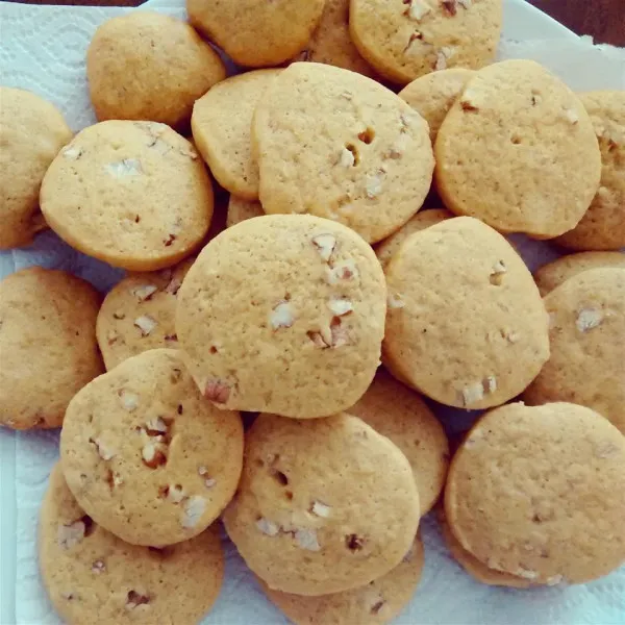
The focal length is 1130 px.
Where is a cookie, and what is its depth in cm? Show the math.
Location: (282, 317)
Edges: (185, 351), (382, 279)
Apparent span = √((382 - 185)² + (351 - 279)²) = 210 px
Physical span ≈ 6.2 cm
Distance from the camera = focal length · physical span / apparent span = 1130 · 6.2 / 210 = 33.4 cm
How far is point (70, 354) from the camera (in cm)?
38.4
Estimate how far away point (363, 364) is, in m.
0.336
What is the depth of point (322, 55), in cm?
40.6
